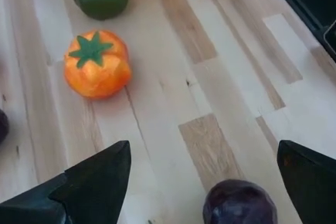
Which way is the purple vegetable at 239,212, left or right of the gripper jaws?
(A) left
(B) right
B

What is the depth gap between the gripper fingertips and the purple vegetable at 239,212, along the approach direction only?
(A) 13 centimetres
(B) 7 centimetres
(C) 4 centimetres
B

